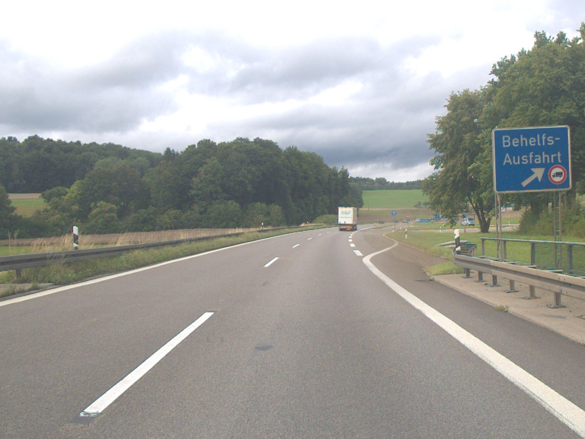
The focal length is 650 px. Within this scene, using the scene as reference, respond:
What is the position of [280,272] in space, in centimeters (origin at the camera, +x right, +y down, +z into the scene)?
(-36, 157, 1999)

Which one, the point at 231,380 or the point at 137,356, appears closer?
the point at 231,380

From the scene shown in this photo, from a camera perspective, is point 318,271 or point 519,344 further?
point 318,271

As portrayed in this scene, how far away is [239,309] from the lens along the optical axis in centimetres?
1135

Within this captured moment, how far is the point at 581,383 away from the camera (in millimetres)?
6087

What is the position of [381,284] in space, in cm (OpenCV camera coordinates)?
(234, 161, 1680)

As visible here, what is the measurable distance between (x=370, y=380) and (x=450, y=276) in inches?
475

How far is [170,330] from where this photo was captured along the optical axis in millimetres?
9243

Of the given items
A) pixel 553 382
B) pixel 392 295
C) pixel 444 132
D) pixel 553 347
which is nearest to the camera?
pixel 553 382

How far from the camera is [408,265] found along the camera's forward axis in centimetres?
2358

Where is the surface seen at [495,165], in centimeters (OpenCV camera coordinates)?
(659, -168, 2068)

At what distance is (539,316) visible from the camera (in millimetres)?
10073

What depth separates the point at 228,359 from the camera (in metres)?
7.20

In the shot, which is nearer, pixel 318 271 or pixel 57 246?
pixel 57 246

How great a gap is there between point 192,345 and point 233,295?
577cm

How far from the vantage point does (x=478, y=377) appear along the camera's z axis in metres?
6.33

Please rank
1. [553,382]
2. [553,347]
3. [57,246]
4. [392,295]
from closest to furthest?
[553,382] < [553,347] < [392,295] < [57,246]

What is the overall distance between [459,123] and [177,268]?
5617 cm

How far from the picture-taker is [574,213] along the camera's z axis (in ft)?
134

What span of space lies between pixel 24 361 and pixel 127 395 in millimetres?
2026

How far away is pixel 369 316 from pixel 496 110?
1919 inches

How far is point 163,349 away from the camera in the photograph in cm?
775

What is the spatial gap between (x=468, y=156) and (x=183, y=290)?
195 feet
